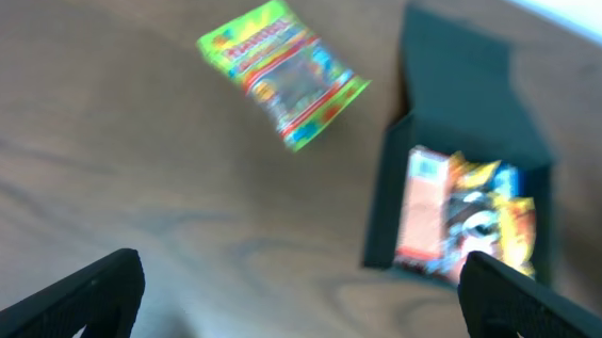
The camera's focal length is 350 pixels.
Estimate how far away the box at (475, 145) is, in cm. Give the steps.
Actual span: about 20.4 cm
Endpoints: (385, 134), (552, 155)
Span in pixels = sqrt((552 - 385)^2 + (155 - 134)^2) = 168 px
Distance from the camera = focal length * actual span / span in pixels = 350 * 20.4 / 168 = 42.5 cm
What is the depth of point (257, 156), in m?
0.424
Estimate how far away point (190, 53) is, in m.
0.444
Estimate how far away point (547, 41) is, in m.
0.600
